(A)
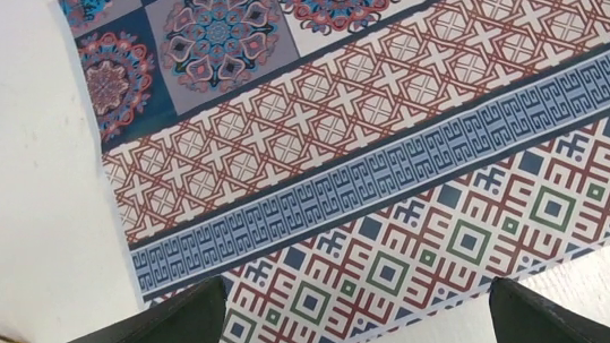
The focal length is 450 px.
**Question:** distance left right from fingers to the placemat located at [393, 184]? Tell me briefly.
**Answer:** 2.5 centimetres to the right.

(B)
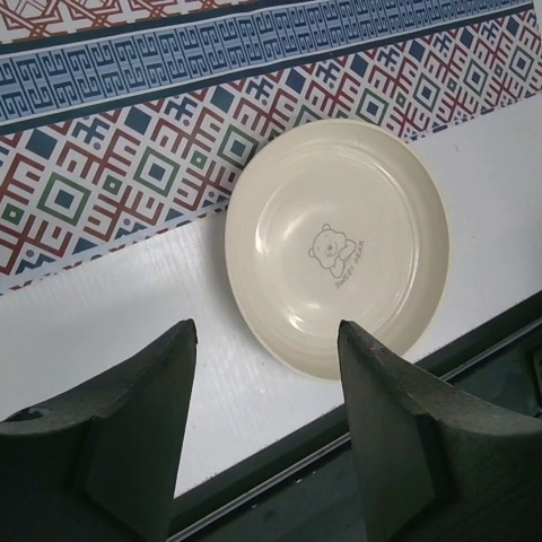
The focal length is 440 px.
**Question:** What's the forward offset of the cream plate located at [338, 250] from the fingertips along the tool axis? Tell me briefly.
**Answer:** Around 16.5 centimetres to go.

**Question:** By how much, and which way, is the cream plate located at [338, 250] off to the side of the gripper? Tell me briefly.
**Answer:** From here, 5.5 centimetres to the right.

